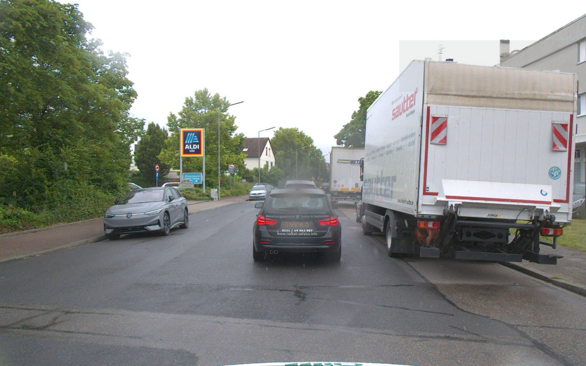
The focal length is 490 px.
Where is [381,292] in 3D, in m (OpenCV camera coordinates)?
(1.27, 1.62, 7.44)

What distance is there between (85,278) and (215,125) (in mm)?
49388

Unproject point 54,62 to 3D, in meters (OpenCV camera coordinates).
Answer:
(-8.67, -4.00, 17.59)

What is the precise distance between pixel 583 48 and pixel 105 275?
8.75 m

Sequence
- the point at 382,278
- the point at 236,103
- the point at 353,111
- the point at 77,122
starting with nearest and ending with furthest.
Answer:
the point at 382,278
the point at 77,122
the point at 236,103
the point at 353,111

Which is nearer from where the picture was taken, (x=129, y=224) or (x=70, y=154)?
(x=129, y=224)

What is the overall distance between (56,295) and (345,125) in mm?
58974

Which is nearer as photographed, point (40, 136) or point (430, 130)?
point (430, 130)

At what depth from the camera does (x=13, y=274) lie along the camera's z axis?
337 inches

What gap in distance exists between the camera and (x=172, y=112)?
180 feet

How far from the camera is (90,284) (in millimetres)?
7623

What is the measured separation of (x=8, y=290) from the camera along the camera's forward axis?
718cm

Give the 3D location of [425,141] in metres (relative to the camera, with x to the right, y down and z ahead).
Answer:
(2.09, -0.60, 8.07)

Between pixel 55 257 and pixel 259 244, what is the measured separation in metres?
4.95

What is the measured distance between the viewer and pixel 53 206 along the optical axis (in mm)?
17219

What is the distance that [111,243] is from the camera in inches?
529

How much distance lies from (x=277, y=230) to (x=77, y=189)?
12813 millimetres

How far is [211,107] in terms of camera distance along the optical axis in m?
55.8

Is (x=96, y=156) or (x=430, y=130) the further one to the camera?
(x=96, y=156)

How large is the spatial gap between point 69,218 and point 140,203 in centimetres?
467

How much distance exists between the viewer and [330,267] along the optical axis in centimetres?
917

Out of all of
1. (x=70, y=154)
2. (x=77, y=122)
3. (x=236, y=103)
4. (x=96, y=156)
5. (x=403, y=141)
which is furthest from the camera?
(x=236, y=103)

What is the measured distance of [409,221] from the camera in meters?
10.4
